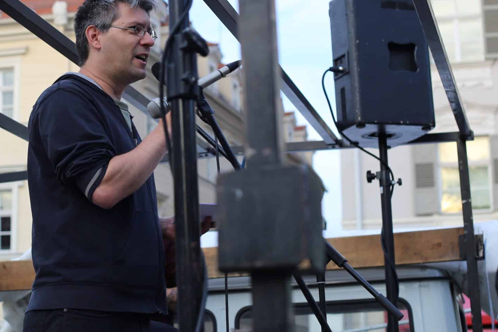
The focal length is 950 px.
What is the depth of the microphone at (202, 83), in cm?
204.7
